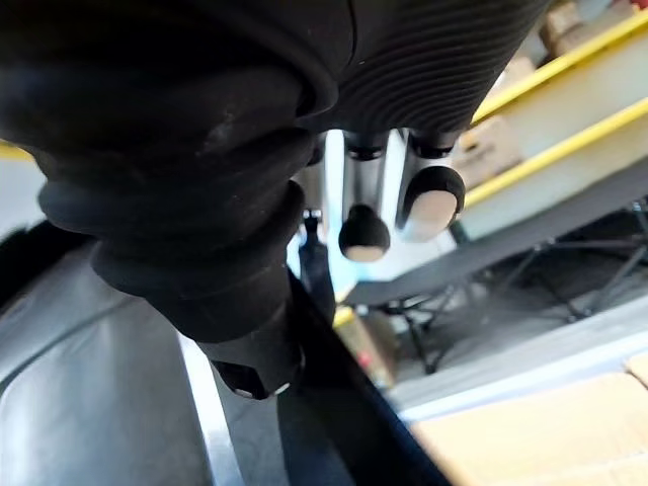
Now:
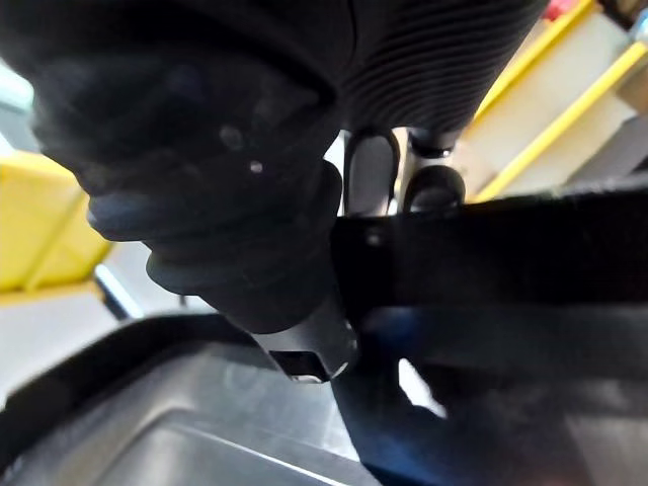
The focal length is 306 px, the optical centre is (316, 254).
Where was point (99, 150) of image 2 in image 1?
on the gripper
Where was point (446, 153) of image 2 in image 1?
on the gripper
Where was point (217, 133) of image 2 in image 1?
on the gripper
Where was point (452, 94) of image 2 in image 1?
on the gripper
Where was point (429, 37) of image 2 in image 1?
on the gripper
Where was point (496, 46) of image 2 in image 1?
on the gripper
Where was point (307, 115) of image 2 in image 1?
on the gripper
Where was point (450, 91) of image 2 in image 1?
on the gripper
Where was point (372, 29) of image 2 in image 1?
on the gripper
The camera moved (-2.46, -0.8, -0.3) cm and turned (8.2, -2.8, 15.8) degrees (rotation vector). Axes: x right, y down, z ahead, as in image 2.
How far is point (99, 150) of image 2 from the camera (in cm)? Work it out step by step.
In image 1: it moves with the camera, so can't triangulate
Depth by eye ≈ 6.5 cm
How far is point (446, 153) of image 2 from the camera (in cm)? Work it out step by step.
In image 1: it moves with the camera, so can't triangulate
Depth by eye ≈ 13.3 cm
